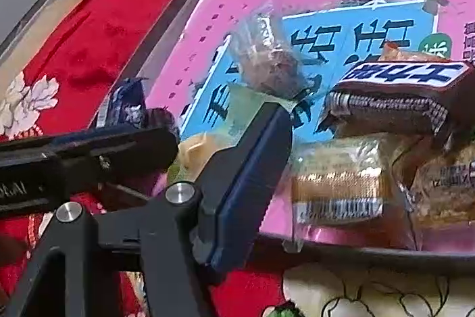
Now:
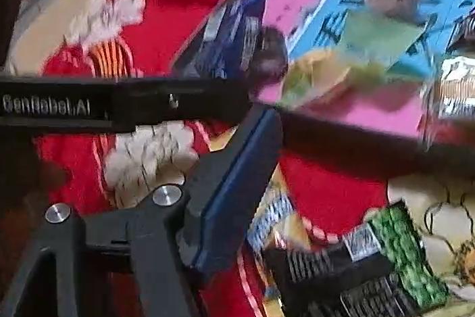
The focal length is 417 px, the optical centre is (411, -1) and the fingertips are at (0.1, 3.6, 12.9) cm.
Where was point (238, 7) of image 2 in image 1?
[118, 95]
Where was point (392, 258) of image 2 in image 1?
out of view
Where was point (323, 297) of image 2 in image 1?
out of view
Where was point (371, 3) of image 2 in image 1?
[246, 75]
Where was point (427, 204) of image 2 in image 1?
[323, 300]
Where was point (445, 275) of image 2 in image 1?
out of view
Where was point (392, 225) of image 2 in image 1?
out of view
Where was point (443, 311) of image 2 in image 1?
out of view
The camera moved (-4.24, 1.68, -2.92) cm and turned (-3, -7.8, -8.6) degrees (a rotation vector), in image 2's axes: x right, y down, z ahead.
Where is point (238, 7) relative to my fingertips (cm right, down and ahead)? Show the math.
Match in image 1: (118, 95)
Lens distortion: too large to triangulate
Depth ≈ 25.7 cm
Right of the camera ≈ -11.4 cm
Down from the camera ≈ 0.5 cm
From the fingertips = (right, down, depth) − fingertips = (-11.4, 0.5, 25.7) − (0.1, 3.6, 12.9) = (-11.5, -3.1, 12.8) cm
Would closing now pinch that exact spot? no
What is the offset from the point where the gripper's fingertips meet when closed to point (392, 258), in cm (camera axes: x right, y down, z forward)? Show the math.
Match in image 1: out of view, so can't triangulate
Depth ≈ 14.9 cm
Right of the camera ≈ -0.8 cm
Down from the camera ≈ 10.7 cm
From the fingertips = (right, down, depth) − fingertips = (-0.8, 10.7, 14.9) − (0.1, 3.6, 12.9) = (-0.9, 7.1, 2.0) cm
Would closing now pinch that exact spot? no
